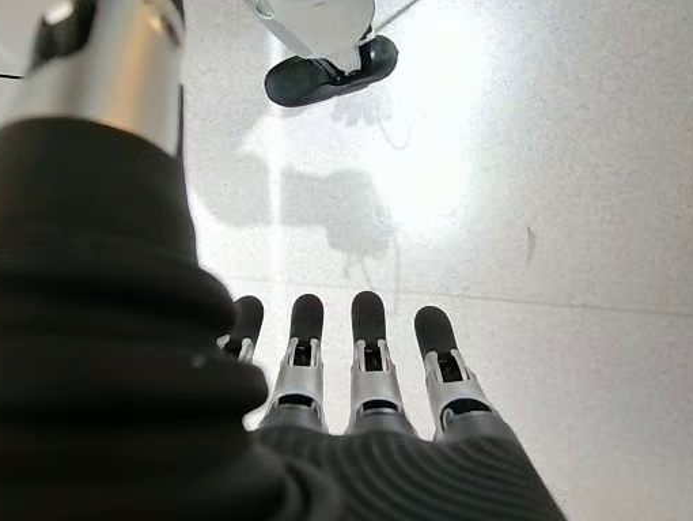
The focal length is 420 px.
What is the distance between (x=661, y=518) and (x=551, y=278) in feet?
1.363

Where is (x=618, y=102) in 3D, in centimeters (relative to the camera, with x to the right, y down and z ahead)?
(33.9, -19.9, 55.5)

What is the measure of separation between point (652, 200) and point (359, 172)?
37.9 cm

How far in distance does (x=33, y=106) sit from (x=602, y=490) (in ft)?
2.838

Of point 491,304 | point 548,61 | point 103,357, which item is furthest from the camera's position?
point 491,304

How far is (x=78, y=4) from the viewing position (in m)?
0.074

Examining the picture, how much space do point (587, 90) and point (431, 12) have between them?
0.220m

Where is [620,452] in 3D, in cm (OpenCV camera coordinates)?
(40.0, 27.8, 69.9)

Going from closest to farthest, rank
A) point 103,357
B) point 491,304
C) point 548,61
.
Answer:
point 103,357, point 548,61, point 491,304

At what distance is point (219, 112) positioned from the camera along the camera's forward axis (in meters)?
0.600

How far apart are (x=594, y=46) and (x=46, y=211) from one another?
64.6 centimetres

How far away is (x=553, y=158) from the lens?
58.2 centimetres

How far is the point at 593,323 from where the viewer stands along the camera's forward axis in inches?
25.36

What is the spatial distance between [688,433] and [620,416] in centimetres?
9.2

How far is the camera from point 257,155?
0.614m

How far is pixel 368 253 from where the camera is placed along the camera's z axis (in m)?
0.645

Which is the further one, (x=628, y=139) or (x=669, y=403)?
(x=669, y=403)

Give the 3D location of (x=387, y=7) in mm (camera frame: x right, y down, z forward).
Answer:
(53, -329, 544)

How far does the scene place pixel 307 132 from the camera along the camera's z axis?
0.599 metres

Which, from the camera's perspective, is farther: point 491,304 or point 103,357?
point 491,304

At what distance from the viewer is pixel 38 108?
0.215ft

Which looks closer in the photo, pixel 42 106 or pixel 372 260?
pixel 42 106

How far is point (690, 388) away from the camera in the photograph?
65.9 centimetres
